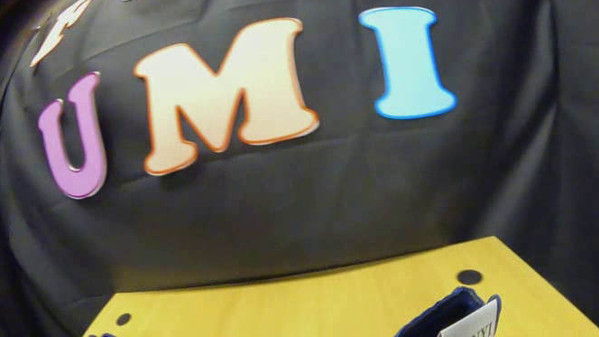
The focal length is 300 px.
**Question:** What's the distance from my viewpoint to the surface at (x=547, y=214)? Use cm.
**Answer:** 59 cm

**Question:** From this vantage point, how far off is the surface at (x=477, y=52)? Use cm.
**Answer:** 51 cm

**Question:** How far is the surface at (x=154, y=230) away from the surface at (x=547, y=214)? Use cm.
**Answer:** 104 cm

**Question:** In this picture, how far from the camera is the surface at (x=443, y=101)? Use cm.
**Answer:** 53 cm

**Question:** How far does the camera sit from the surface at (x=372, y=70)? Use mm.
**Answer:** 523 mm

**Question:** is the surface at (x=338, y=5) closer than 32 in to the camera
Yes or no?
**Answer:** Yes

